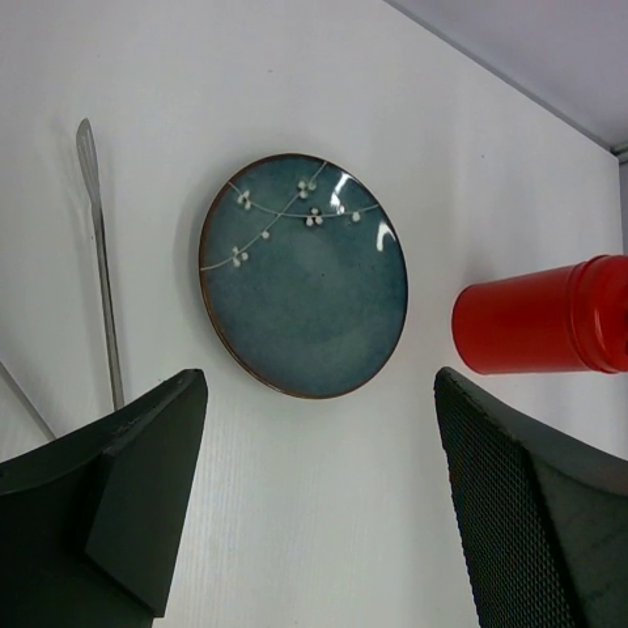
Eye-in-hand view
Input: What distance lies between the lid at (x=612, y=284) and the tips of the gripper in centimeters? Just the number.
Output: 39.9
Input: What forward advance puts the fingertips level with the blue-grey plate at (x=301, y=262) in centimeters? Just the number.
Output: 24.6
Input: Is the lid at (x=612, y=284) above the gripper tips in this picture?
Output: yes
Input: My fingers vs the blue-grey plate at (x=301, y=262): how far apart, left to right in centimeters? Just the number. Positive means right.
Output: -1.3
